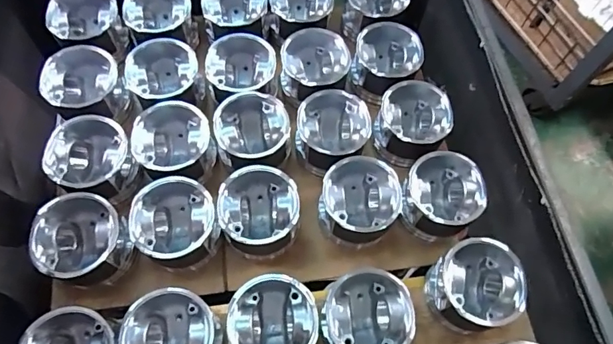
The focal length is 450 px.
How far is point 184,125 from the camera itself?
0.69 m

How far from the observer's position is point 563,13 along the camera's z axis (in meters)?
1.17

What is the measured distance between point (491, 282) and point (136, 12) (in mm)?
685

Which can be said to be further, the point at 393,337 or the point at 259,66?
the point at 259,66

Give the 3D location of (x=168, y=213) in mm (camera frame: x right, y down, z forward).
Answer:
(-198, 59, 646)

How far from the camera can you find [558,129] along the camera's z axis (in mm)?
1380

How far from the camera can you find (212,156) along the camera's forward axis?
0.69 metres

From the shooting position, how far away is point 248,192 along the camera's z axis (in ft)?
2.18

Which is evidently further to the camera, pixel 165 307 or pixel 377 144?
pixel 377 144

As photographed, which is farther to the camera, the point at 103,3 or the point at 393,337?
the point at 103,3

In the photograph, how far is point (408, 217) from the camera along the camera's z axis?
2.212ft

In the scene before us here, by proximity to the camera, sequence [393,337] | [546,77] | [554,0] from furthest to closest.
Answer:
[546,77], [554,0], [393,337]

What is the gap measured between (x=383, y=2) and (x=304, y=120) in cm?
31.6

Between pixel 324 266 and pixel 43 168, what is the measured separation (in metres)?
0.41

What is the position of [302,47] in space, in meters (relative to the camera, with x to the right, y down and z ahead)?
(-0.006, -0.216, 0.779)

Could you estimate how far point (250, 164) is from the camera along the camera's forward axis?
0.65m

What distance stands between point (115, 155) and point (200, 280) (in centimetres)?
21.7

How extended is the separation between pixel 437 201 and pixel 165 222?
1.336 feet

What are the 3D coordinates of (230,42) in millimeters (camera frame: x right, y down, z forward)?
(-124, -213, 739)

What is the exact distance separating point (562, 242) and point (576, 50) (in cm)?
81.7

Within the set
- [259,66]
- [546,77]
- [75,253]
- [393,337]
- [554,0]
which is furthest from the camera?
[546,77]

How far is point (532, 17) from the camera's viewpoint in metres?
1.26

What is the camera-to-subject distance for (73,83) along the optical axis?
0.72 metres
